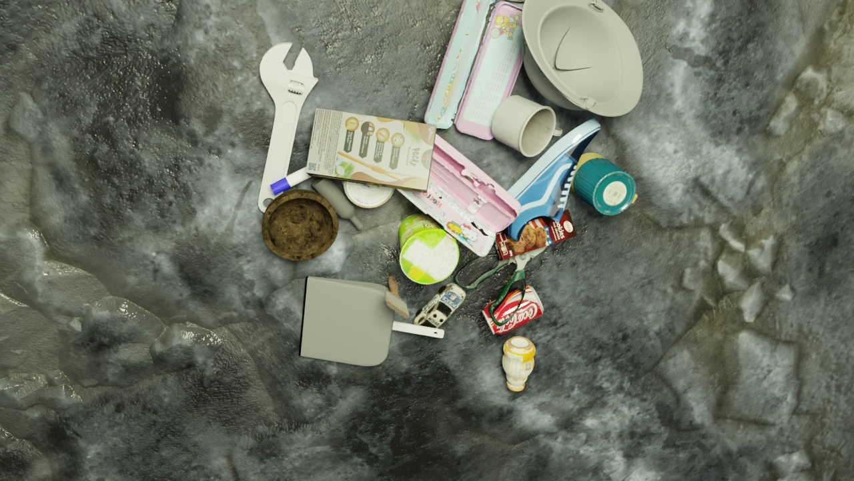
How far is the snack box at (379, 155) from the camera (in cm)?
94.5
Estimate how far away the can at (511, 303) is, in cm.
115.5
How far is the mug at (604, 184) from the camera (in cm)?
106.2
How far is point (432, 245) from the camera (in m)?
0.987
